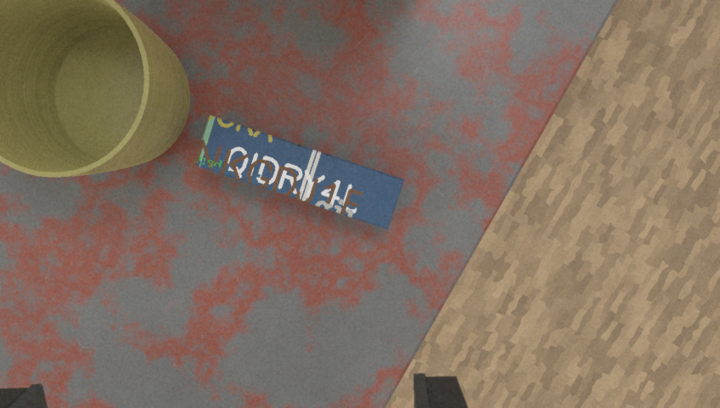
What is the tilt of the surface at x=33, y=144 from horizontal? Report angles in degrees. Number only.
86

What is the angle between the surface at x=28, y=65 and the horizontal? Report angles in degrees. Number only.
85

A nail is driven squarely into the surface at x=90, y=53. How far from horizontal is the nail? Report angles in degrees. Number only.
90

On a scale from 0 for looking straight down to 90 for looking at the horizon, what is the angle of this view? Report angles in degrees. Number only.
4

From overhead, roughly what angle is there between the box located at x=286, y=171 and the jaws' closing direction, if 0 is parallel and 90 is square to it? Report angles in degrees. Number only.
21

